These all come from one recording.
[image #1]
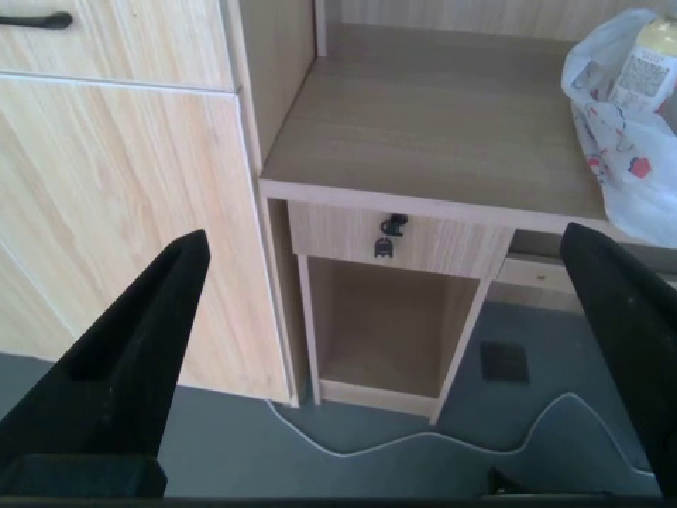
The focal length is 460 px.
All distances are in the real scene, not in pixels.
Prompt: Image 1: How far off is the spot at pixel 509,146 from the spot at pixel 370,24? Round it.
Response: ~35 centimeters

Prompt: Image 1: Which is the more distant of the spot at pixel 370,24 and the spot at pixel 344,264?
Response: the spot at pixel 344,264

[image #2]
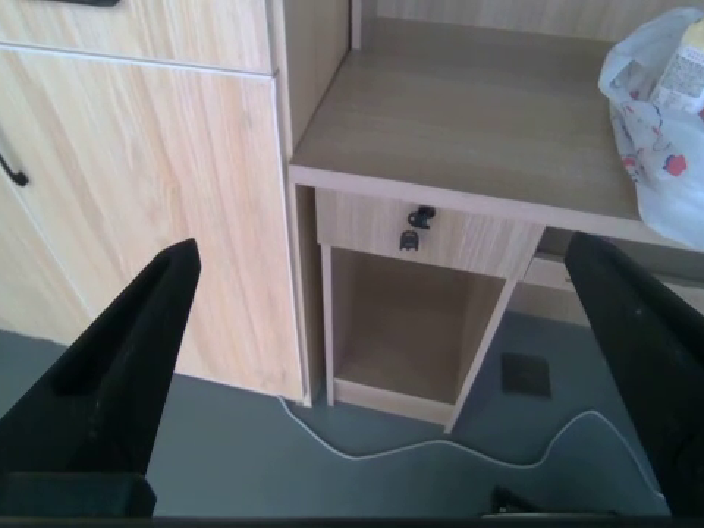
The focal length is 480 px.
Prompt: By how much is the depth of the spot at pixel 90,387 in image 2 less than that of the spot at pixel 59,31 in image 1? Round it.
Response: 34 centimeters

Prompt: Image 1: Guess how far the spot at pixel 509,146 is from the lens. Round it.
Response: ~56 centimeters

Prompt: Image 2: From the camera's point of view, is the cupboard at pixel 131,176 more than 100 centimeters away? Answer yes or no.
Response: no

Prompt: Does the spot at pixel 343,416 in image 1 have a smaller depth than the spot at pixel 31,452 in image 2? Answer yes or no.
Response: no

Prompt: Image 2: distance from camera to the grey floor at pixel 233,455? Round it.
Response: ~92 centimeters

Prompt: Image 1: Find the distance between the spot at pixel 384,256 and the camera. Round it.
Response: ~56 centimeters

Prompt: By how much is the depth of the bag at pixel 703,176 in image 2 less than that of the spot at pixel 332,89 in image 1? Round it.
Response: 20 centimeters

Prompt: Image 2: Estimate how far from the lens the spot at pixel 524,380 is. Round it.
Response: ~104 centimeters

